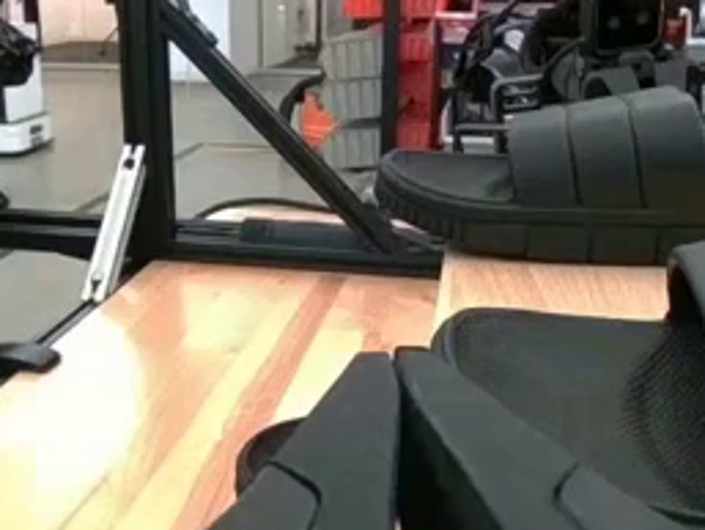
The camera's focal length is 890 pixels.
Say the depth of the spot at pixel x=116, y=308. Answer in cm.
Around 68.6 centimetres
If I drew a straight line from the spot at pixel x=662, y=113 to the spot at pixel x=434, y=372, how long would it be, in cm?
Around 28.1 centimetres
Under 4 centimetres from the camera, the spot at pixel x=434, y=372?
Nope
